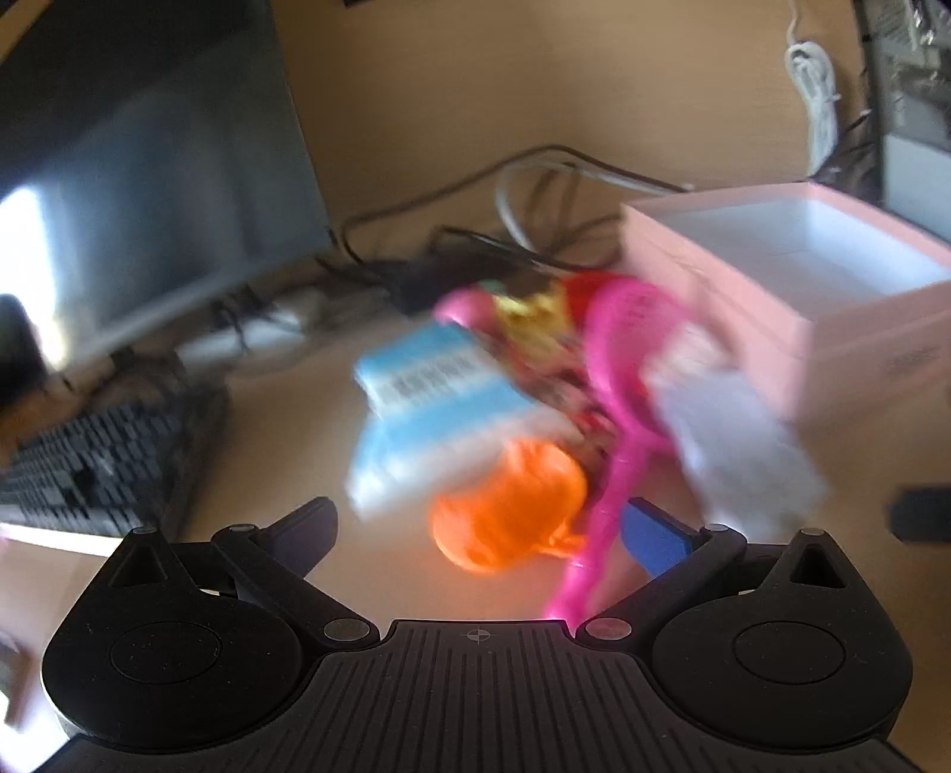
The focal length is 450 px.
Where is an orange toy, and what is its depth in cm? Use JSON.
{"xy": [506, 511], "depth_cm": 16.1}
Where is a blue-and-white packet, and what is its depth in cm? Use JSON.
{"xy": [428, 392], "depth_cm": 19.8}
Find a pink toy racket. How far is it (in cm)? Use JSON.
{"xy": [624, 356], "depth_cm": 20.1}
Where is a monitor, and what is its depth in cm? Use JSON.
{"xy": [148, 197], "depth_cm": 25.2}
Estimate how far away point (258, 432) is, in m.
0.278
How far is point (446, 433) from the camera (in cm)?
18.7
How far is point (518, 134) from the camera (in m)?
0.351
